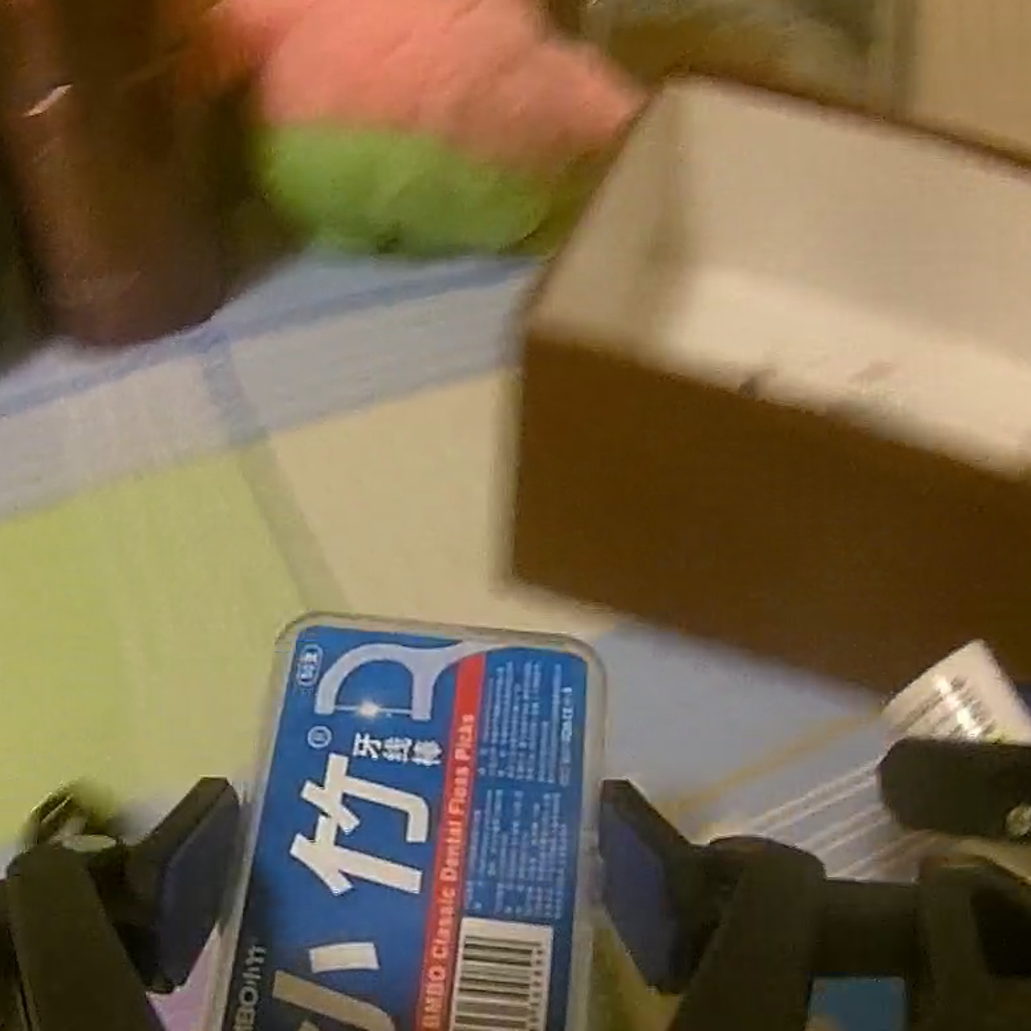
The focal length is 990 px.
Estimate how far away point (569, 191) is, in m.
0.483
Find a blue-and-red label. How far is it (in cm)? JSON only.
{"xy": [412, 894], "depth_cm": 13.3}
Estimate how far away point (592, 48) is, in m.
0.515
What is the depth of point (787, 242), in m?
0.458
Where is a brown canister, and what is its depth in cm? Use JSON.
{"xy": [72, 32], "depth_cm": 34.8}
